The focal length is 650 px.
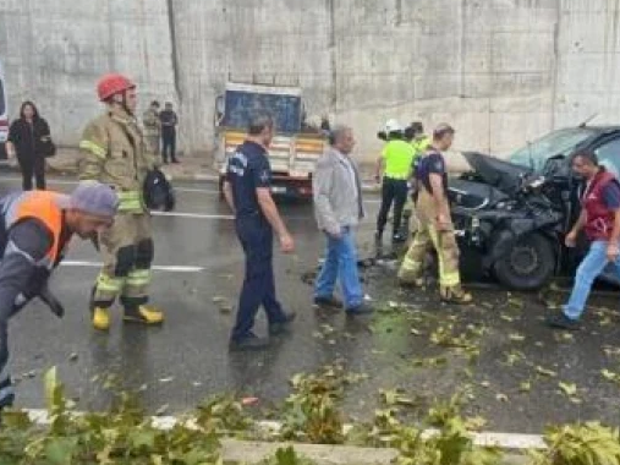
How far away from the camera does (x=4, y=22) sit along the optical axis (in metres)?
18.1

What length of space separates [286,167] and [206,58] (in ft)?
22.9

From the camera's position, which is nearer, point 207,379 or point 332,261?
point 207,379

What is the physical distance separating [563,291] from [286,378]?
341cm

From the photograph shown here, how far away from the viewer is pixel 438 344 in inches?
207

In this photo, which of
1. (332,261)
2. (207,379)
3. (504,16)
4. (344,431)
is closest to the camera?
(344,431)

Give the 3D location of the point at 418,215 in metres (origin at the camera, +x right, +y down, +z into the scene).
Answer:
(1.12, -0.17, 6.54)

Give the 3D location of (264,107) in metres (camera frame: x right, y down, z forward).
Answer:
(-0.87, -2.55, 13.34)

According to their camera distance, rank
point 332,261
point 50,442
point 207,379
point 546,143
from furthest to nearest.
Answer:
point 546,143, point 332,261, point 207,379, point 50,442

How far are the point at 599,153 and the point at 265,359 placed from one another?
4.00 meters

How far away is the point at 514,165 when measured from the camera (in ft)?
24.1

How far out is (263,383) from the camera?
4.59 m

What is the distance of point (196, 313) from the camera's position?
19.8 ft

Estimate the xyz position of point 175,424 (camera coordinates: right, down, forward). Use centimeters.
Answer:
(-66, 95, 345)

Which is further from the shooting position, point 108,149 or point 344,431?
point 108,149

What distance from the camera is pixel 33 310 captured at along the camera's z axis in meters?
6.05

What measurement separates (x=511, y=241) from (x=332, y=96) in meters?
11.4

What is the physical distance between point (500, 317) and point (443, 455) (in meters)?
3.58

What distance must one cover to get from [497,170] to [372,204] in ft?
16.8

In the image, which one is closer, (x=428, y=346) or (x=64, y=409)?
(x=64, y=409)

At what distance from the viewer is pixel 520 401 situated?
14.0 ft

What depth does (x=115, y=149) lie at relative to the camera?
18.1ft

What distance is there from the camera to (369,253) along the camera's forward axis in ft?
27.6
